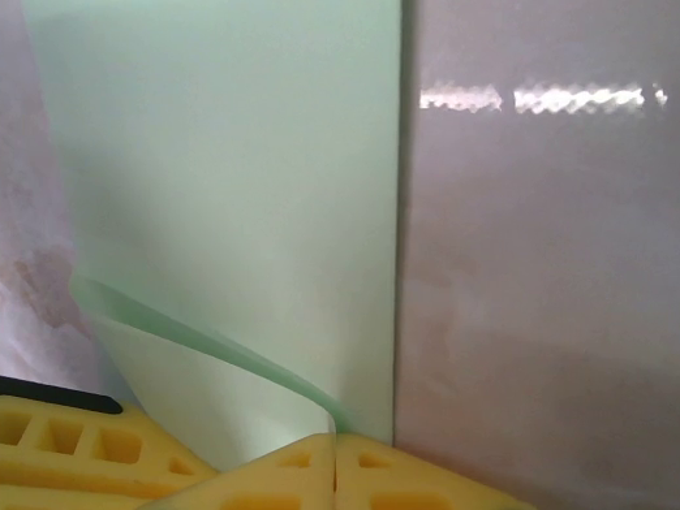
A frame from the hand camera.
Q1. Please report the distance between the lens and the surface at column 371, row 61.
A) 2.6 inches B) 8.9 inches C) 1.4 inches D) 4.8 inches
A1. A)

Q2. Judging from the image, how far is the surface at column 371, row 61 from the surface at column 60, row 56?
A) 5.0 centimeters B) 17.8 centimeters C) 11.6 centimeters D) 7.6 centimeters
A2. D)

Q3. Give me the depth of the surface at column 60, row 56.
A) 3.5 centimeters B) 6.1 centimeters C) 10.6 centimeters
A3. C)

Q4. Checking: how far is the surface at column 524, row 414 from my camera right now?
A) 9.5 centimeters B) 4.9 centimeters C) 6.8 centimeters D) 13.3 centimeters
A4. C)

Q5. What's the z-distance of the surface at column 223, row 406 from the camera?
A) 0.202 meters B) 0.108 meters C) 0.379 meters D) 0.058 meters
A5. B)

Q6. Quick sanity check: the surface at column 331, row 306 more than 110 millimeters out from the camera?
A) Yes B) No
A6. B)

